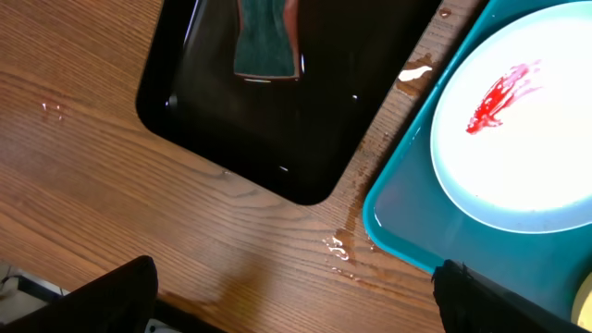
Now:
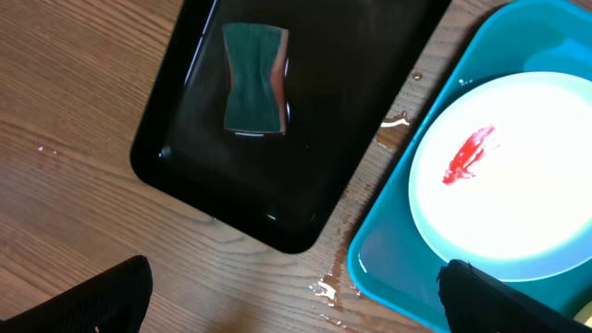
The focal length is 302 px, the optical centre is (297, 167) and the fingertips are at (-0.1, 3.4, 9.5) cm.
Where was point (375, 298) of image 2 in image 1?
[389, 251]
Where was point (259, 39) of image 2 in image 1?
out of view
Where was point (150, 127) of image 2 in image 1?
[155, 74]
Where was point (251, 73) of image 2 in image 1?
[262, 10]
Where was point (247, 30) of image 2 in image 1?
out of view
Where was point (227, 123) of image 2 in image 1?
[237, 67]
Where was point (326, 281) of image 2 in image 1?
[340, 235]
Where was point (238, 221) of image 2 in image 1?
[250, 173]
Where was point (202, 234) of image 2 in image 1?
[213, 188]
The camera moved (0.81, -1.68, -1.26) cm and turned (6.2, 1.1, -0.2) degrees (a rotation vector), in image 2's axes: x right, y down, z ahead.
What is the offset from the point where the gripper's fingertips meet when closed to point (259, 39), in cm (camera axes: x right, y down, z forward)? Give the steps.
In image 1: out of view, so can't triangulate
Estimated depth ≈ 24.7 cm
Right of the camera = (x − centre x) × depth ÷ focal length = (259 − 297) × 24.7 ÷ 302 = -3.1 cm
Down from the camera = (y − centre y) × depth ÷ focal length = (39 − 167) × 24.7 ÷ 302 = -10.5 cm
Offset = (right, down, depth) − fingertips = (-3.1, -10.5, 24.7) − (-0.1, 3.4, 9.5) = (-3.0, -13.9, 15.2) cm
Between the fingers? no
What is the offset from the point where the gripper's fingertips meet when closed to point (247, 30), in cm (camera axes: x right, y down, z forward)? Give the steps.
In image 1: out of view, so can't triangulate
Estimated depth ≈ 24.7 cm
Right of the camera = (x − centre x) × depth ÷ focal length = (247 − 297) × 24.7 ÷ 302 = -4.1 cm
Down from the camera = (y − centre y) × depth ÷ focal length = (30 − 167) × 24.7 ÷ 302 = -11.2 cm
Offset = (right, down, depth) − fingertips = (-4.1, -11.2, 24.7) − (-0.1, 3.4, 9.5) = (-4.0, -14.6, 15.2) cm
Between the fingers? no
